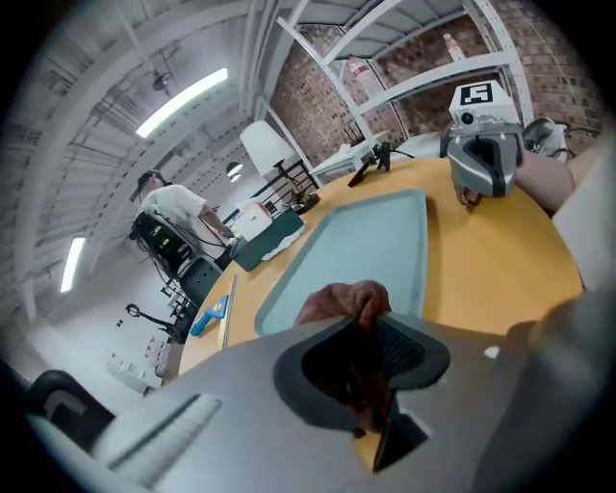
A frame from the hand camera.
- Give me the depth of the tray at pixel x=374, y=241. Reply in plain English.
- From the lens, the tray at pixel x=374, y=241 is about 23.3 centimeters away.
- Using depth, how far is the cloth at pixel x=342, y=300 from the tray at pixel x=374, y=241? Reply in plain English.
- Taking depth into account, the cloth at pixel x=342, y=300 and the tray at pixel x=374, y=241 are 15.6 centimeters apart.
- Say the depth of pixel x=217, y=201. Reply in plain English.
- In camera coordinates, pixel x=217, y=201 has a depth of 397.0 centimeters.
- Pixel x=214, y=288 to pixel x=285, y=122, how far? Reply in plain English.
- The Euclidean distance from pixel x=214, y=288 to pixel x=285, y=122 measures 312.0 centimeters.
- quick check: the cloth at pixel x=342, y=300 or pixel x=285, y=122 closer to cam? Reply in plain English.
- Measured from the camera, the closer of the cloth at pixel x=342, y=300 and pixel x=285, y=122 is the cloth at pixel x=342, y=300.
